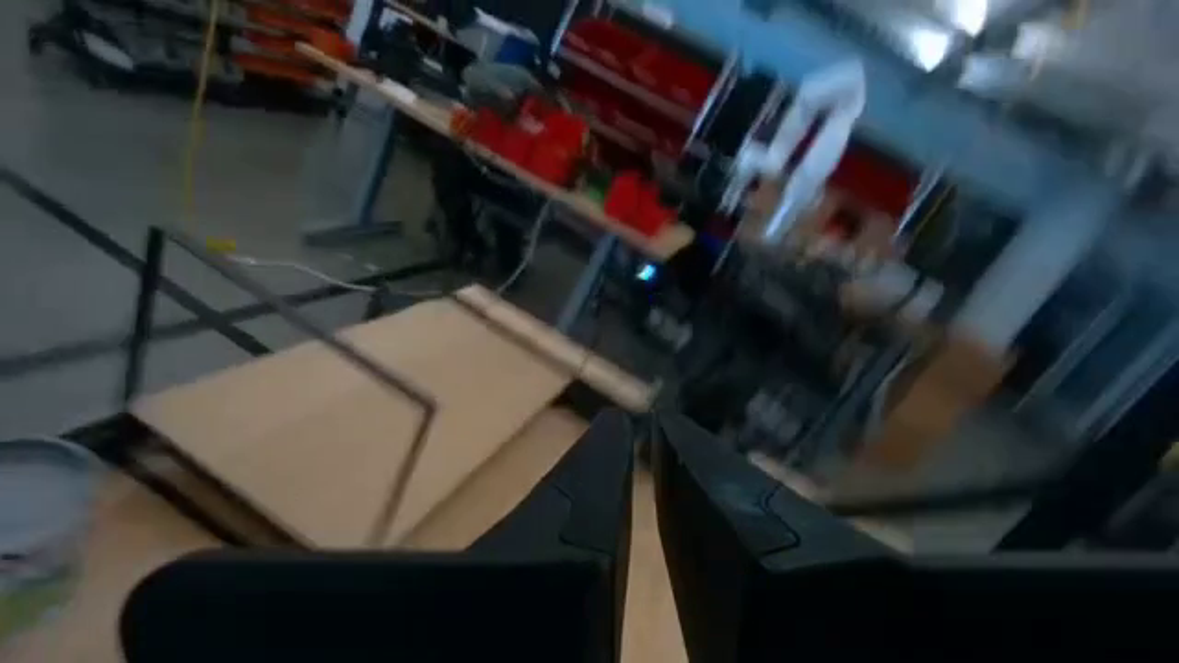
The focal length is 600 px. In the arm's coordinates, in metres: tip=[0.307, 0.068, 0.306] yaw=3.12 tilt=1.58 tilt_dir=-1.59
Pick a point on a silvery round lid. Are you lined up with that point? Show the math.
Silvery round lid: at (46, 466)
Where the gripper would land if it went straight down: below the picture
Error right in the picture ≈ -0.195 m
Error up in the picture ≈ 0.163 m
Picture right, in the arm's axes = (cos(yaw), sin(yaw)) = (cos(3.12), sin(3.12)) = (-1.000, 0.022)
Picture up, in the arm's axes = (-sin(yaw), cos(yaw)) = (-0.022, -1.000)
Move = error right × picture right + error up × picture up = -0.195 × (-1.000, 0.022) + 0.163 × (-0.022, -1.000) = (0.191, -0.167) m
Goal = tip + move = (0.307, 0.068) + (0.191, -0.167) = (0.498, -0.099) m
Distance to move = √(0.191² + (-0.167)²) = 0.254 m
Lined up (within 0.02 m)? 0.254 ≥ 0.02, so no
